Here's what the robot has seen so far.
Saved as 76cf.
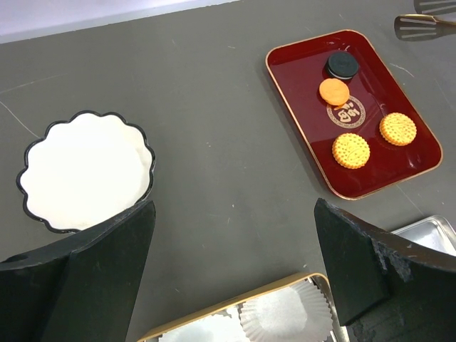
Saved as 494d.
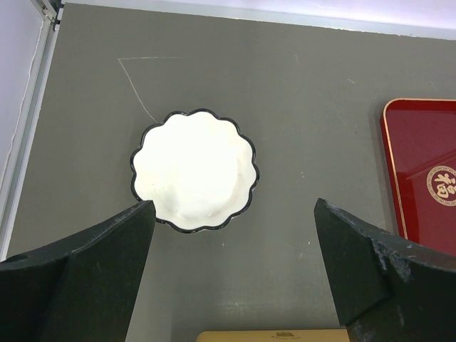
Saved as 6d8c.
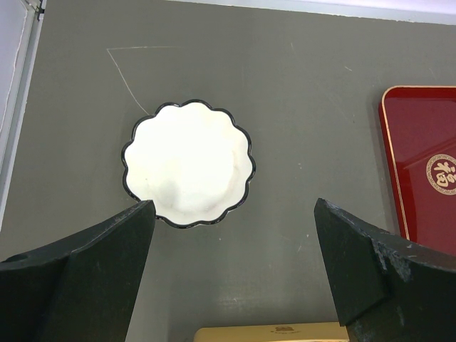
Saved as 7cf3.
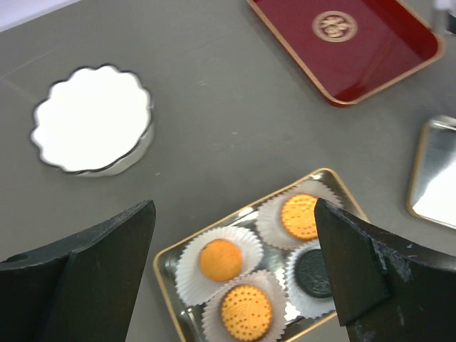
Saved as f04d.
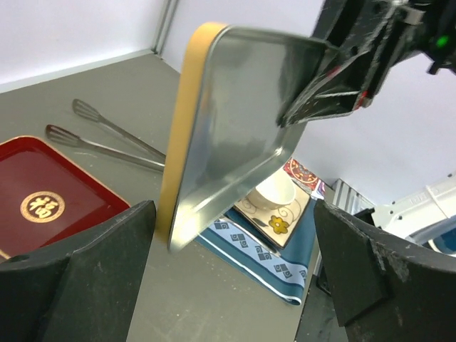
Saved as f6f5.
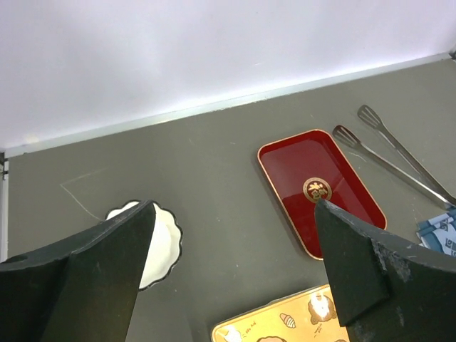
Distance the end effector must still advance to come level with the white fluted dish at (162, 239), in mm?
It's 119 millimeters.
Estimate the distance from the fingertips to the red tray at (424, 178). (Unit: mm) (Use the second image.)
Distance is 342 millimeters.
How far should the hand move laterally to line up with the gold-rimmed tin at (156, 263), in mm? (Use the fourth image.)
69 millimeters left.
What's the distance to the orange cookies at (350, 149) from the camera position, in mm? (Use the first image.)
Its depth is about 354 millimeters.
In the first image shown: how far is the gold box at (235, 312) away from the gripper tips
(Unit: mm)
178 millimeters in a straight line.
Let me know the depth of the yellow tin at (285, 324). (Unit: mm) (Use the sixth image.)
Its depth is about 376 millimeters.
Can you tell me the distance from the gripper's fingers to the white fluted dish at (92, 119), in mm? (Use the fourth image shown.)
Estimated at 267 millimeters.
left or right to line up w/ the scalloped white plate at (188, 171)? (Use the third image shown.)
Left, that's it.
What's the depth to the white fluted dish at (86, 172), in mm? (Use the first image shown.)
It's roughly 320 millimeters from the lens.
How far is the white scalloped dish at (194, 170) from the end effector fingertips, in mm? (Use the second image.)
193 millimeters, roughly.
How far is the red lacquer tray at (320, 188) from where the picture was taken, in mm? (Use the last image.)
The depth is 538 millimeters.
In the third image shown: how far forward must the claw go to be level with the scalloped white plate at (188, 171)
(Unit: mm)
Something like 127 millimeters.
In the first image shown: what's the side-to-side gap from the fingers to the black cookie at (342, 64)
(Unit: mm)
157 millimeters right to line up with the black cookie at (342, 64).
